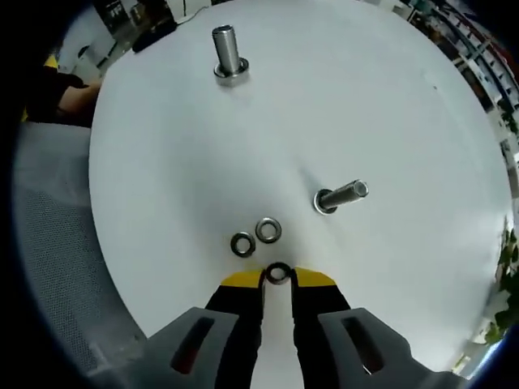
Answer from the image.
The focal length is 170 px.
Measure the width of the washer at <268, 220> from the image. around 0.019 m
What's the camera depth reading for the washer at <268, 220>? around 0.125 m
